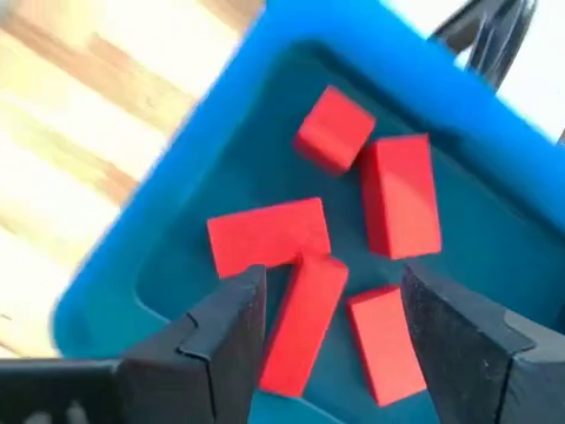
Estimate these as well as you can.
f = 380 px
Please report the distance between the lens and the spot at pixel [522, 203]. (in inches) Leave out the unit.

9.1

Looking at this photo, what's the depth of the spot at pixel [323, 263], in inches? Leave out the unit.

7.7

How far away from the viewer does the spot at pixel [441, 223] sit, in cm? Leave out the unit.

23.1

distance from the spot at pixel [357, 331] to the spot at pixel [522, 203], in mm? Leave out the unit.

132

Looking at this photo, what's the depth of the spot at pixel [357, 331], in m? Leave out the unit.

0.210

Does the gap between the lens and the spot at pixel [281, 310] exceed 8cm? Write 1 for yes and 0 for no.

1

